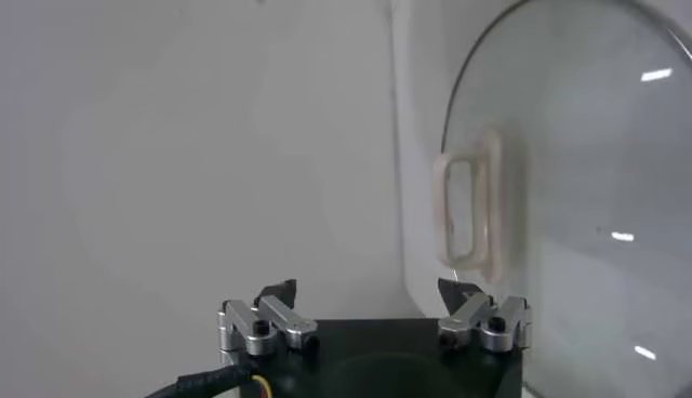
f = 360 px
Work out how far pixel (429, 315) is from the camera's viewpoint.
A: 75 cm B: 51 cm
B
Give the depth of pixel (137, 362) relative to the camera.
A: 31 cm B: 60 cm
B
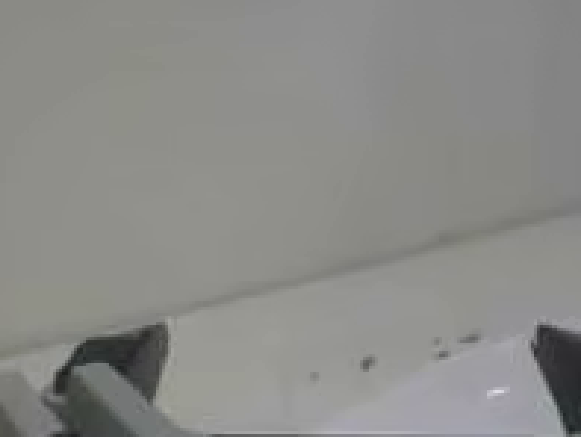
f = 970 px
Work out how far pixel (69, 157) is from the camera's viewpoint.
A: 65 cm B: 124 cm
A
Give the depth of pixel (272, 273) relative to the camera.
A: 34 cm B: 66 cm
B
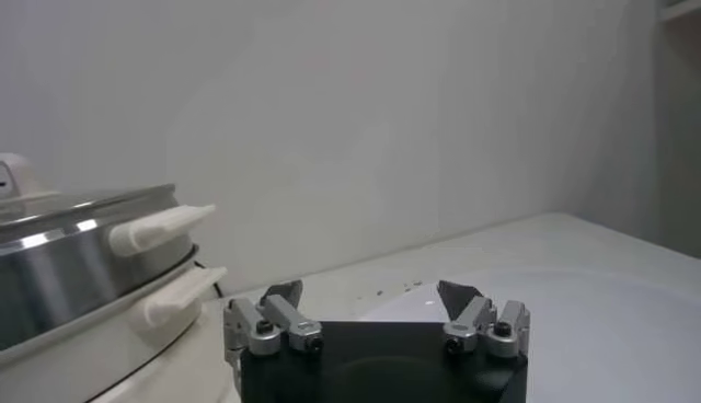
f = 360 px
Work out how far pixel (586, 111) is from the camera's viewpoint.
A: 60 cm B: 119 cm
A
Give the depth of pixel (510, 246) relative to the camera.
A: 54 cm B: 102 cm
A
